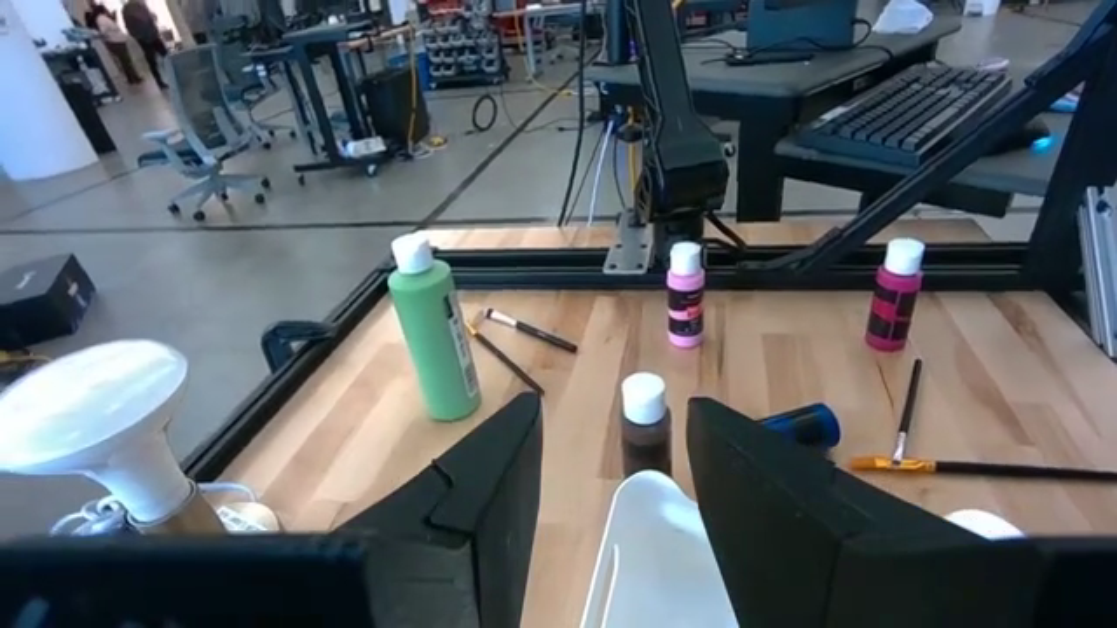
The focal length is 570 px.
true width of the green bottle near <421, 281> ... 0.048 metres
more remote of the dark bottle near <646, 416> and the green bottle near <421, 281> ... The green bottle
